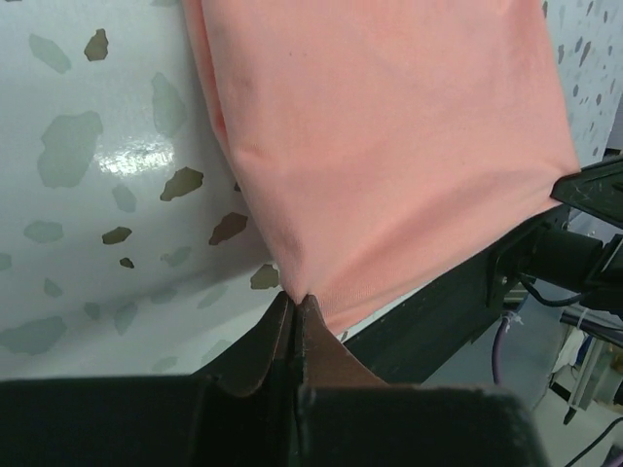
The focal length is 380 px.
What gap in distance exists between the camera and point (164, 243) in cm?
15.6

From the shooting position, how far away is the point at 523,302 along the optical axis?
508 millimetres

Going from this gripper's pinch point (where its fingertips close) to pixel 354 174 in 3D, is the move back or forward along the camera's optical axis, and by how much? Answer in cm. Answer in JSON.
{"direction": "forward", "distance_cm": 2.8}

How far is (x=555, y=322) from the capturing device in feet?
2.29

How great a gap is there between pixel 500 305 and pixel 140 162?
43.1cm

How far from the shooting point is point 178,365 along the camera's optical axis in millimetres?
180

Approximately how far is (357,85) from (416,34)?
0.176 feet

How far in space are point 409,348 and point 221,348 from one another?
0.19 metres

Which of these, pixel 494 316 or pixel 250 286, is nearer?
pixel 250 286

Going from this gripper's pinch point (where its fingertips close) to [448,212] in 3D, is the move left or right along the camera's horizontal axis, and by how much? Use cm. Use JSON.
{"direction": "right", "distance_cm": 7.8}

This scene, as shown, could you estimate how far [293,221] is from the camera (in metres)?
0.14

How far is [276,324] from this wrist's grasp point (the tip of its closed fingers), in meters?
0.04

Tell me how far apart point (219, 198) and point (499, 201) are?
16.5 cm

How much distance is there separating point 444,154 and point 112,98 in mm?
161

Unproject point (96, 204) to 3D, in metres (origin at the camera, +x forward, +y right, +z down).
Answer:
(0.134, -0.079, -0.011)

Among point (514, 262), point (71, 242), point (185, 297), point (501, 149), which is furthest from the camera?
point (514, 262)

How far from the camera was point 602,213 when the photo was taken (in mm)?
251

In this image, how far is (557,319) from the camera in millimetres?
697

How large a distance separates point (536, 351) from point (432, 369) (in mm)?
406

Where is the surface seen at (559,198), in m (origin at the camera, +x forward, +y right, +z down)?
(0.256, 0.165, -0.026)

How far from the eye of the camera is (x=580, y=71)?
1.289 ft

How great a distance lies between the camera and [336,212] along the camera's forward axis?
16.4 cm

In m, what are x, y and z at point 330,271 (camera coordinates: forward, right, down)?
(0.155, 0.005, 0.014)

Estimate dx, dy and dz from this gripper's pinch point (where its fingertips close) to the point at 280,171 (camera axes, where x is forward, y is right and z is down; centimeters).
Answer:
(0.0, -0.6, -5.0)

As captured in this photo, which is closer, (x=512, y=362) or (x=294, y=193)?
(x=294, y=193)

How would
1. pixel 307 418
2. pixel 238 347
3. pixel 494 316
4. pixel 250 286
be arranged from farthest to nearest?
pixel 494 316 → pixel 250 286 → pixel 238 347 → pixel 307 418

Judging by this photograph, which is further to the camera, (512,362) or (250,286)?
(512,362)
